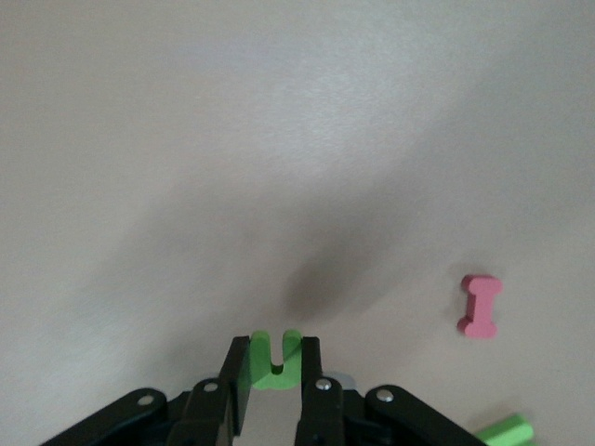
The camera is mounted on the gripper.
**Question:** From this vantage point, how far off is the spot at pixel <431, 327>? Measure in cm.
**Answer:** approx. 18.8 cm

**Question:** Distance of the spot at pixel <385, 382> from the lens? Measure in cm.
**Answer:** approx. 19.3 cm

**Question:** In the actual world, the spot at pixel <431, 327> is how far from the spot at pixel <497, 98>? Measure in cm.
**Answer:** approx. 11.9 cm

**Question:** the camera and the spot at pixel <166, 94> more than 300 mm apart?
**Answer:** no

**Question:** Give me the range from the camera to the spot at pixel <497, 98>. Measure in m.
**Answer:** approx. 0.171 m

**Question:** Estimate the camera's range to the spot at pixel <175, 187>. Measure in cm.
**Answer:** approx. 17.7 cm

